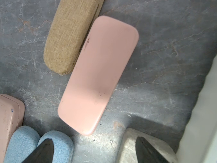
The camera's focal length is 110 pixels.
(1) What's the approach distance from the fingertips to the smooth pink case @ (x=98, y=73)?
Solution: 80 mm
